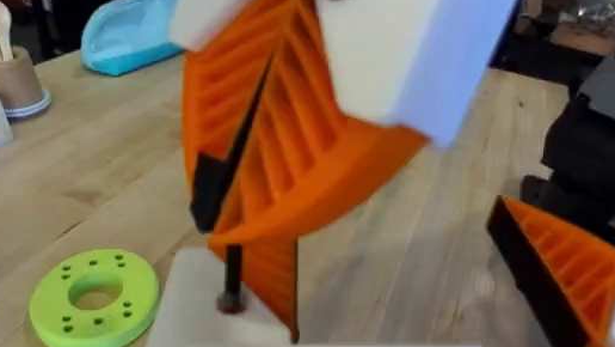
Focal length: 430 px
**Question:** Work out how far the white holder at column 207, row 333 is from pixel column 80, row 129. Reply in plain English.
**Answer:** Pixel column 80, row 129 lies at a distance from the white holder at column 207, row 333 of about 19.2 in.

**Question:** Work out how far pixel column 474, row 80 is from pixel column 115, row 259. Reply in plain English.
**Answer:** Pixel column 115, row 259 lies at a distance from pixel column 474, row 80 of about 12.4 in.

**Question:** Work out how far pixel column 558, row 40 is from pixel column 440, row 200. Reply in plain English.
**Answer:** Pixel column 440, row 200 lies at a distance from pixel column 558, row 40 of about 52.5 in.

